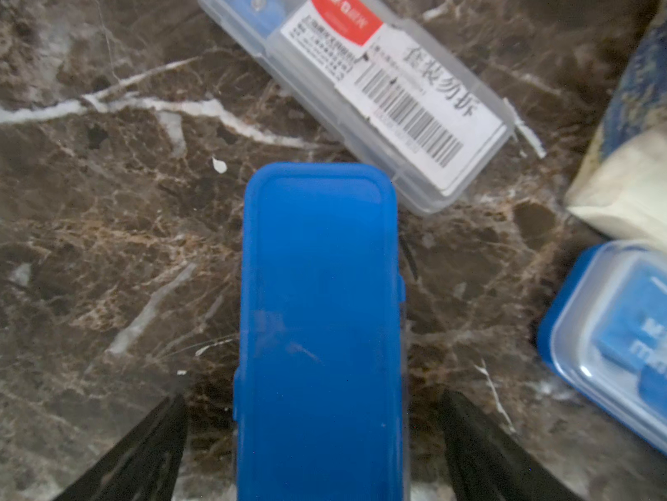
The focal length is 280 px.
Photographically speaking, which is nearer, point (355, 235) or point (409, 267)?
point (355, 235)

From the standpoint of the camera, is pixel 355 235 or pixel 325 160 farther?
pixel 325 160

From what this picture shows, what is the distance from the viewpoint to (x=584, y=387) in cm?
9.7

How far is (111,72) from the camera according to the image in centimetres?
10.5

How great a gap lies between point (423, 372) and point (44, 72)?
0.182 metres

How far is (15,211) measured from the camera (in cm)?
9.8

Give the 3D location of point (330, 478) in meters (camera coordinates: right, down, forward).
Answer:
(-0.001, 0.059, 0.078)

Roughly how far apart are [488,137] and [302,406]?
0.096 meters

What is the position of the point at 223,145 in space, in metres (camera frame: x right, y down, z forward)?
(-0.043, -0.038, 0.106)

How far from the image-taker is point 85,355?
0.095m

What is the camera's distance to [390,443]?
80 mm

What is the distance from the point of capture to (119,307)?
0.098 metres

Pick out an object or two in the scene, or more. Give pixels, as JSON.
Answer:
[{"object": "labelled clear case", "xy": [384, 87]}]

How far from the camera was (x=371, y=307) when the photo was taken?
8.4 cm

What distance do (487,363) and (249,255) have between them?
0.299ft

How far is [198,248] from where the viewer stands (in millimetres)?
102
